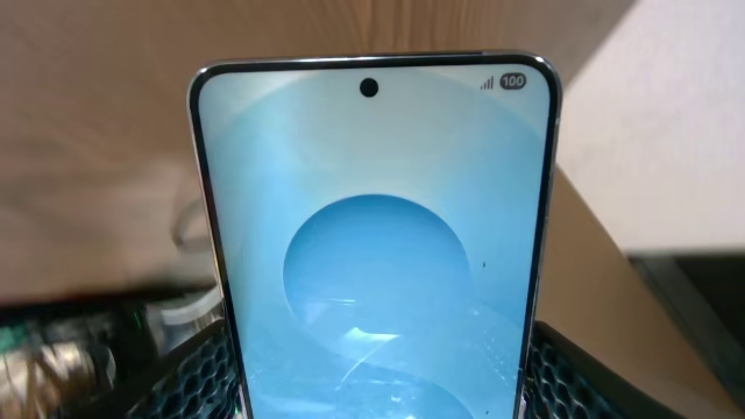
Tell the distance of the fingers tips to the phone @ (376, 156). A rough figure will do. Approx. 5 cm.
